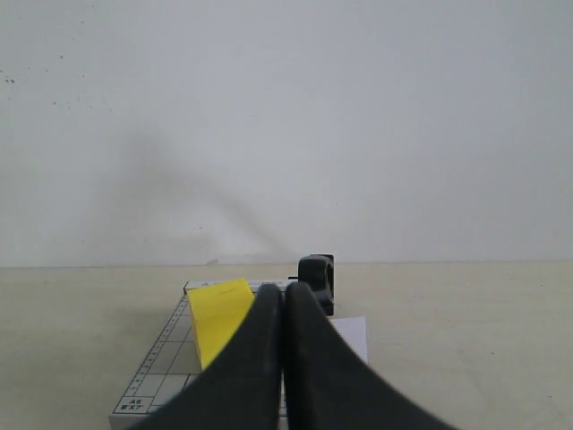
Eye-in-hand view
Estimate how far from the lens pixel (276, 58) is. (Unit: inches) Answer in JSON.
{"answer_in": 24.2}
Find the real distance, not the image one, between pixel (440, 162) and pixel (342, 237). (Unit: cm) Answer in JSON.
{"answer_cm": 18.4}
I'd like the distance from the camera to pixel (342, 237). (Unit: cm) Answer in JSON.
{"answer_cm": 69.3}
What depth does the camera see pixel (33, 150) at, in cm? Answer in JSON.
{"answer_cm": 69.2}
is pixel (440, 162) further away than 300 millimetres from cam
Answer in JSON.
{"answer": true}
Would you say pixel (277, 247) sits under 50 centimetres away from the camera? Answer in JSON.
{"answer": false}
